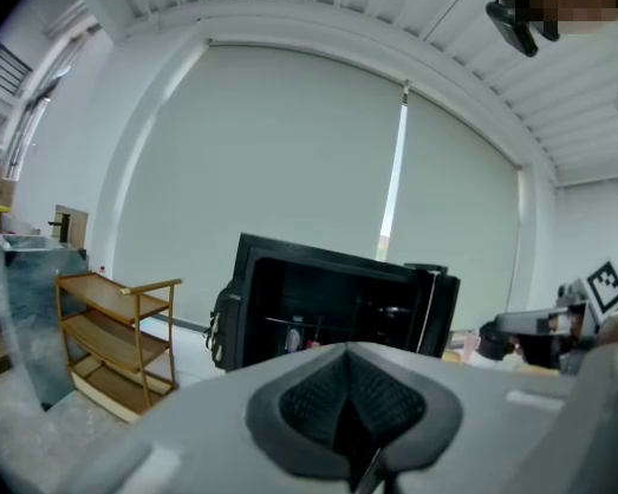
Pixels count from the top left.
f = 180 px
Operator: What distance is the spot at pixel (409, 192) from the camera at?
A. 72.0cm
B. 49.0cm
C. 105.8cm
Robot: C
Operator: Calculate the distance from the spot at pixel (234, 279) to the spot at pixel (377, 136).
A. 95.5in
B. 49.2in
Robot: B
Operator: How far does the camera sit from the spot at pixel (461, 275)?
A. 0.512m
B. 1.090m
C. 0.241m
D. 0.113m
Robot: B
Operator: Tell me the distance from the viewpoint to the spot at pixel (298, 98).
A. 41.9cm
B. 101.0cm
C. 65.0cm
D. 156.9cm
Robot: B
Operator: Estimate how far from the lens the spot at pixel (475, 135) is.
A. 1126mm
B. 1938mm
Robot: A
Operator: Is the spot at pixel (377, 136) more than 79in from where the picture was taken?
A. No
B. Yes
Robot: A
